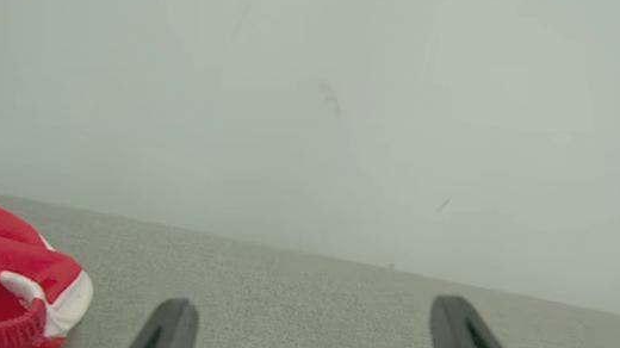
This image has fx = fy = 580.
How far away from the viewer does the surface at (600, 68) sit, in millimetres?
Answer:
628 mm
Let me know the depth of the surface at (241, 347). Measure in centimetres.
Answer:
29.5 cm
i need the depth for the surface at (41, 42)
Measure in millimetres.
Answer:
549 mm
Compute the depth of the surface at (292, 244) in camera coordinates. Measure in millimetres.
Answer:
656 mm
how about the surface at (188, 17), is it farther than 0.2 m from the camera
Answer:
yes
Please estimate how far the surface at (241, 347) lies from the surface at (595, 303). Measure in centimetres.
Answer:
60.5 cm
